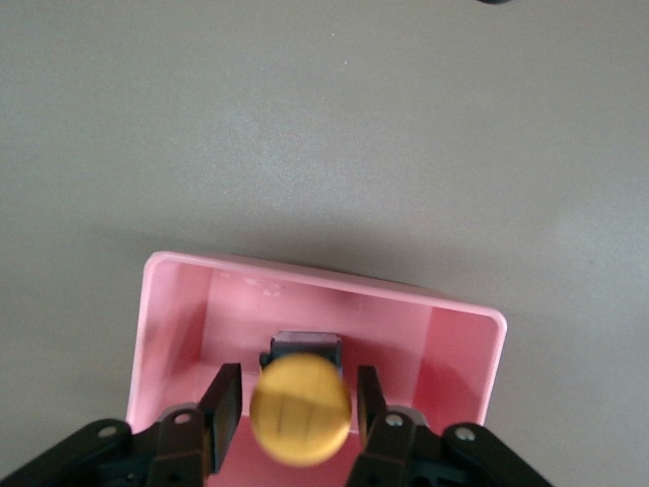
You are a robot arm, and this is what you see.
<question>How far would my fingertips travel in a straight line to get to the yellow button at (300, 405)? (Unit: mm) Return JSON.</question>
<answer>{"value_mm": 11}</answer>
